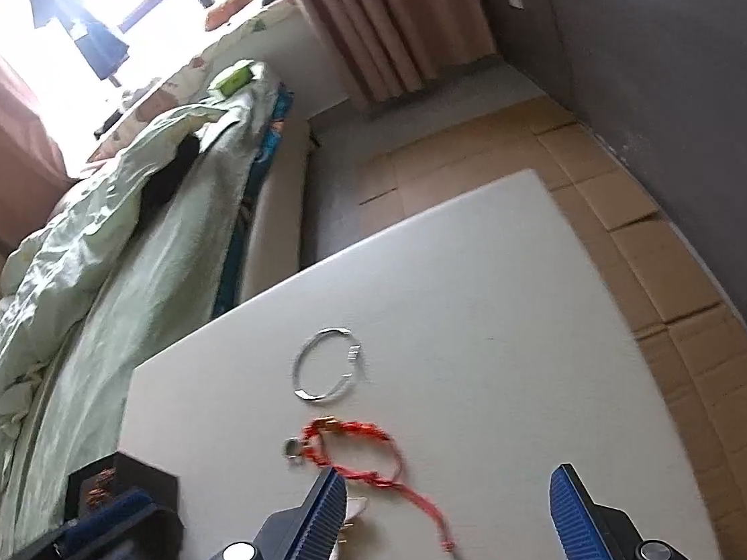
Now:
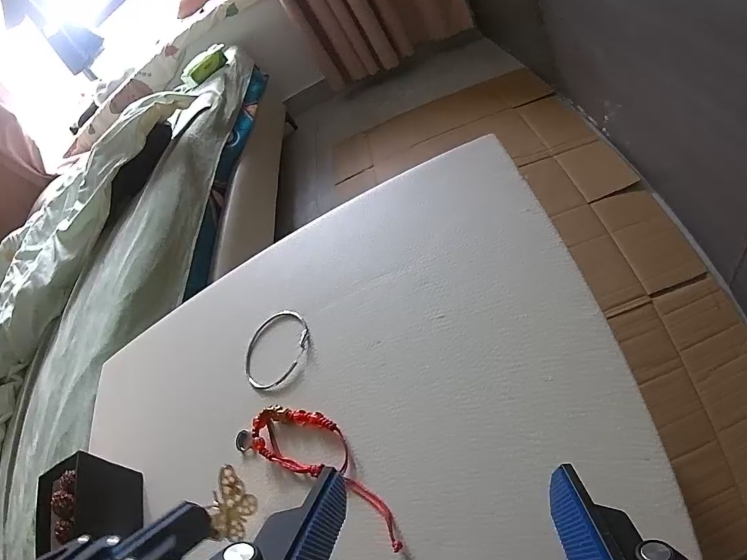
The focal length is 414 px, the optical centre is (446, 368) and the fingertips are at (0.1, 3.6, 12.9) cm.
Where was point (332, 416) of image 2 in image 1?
[384, 427]
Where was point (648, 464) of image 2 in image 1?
[677, 479]
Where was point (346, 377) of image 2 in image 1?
[398, 390]
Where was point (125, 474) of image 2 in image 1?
[161, 476]
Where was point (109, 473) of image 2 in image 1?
[145, 475]
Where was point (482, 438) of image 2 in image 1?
[528, 448]
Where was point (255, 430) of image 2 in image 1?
[305, 439]
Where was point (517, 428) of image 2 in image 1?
[559, 439]
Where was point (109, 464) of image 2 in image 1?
[146, 466]
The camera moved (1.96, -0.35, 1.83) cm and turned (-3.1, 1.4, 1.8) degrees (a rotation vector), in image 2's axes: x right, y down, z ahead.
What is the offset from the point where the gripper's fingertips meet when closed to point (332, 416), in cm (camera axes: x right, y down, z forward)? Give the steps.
Match in image 1: (384, 427)
Lens distortion: small
Corrected for the turn = (384, 427) rotated by (3.1, -1.4, -1.8) degrees = (376, 407)
Disparity in x = 376 - 332 = 44 px
Pixels from centre = 376 - 446 = -70 px
Depth = (focal length · move right - pixels from centre · move ahead) / disparity = (414 · 1.96 - (-70) · 1.83) / 44 = (811.44 - (-128.1)) / 44 = 939.54 / 44 = 21.4 cm
Right of the camera ≈ -6.1 cm
Down from the camera ≈ 2.5 cm
Offset = (right, down, depth) - fingertips = (-6.1, 2.5, 21.4) - (0.1, 3.6, 12.9) = (-6.2, -1.1, 8.5) cm
Would closing now pinch that exact spot? no
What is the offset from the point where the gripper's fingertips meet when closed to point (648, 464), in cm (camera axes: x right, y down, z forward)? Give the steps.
Match in image 1: (677, 479)
Lens distortion: too large to triangulate
Depth ≈ 13.9 cm
Right of the camera ≈ 7.6 cm
Down from the camera ≈ 3.6 cm
Offset = (right, down, depth) - fingertips = (7.6, 3.6, 13.9) - (0.1, 3.6, 12.9) = (7.5, 0.0, 1.0) cm
Would closing now pinch that exact spot? no
